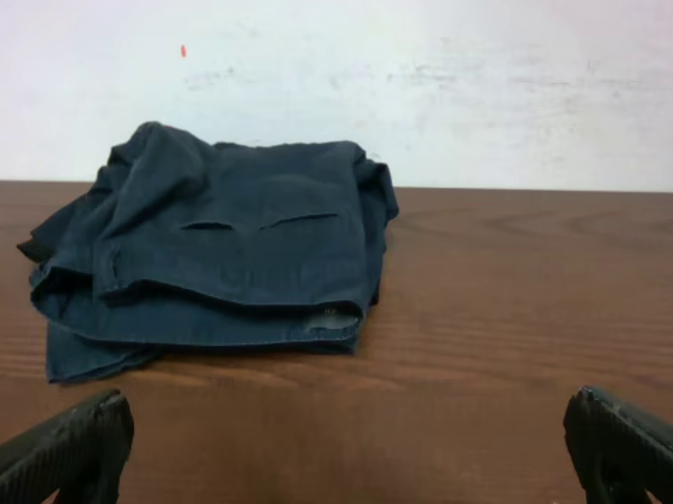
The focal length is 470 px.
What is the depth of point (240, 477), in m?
0.262
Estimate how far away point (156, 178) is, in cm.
36.5
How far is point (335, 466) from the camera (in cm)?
27.0
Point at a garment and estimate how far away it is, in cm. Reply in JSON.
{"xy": [213, 252], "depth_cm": 30.7}
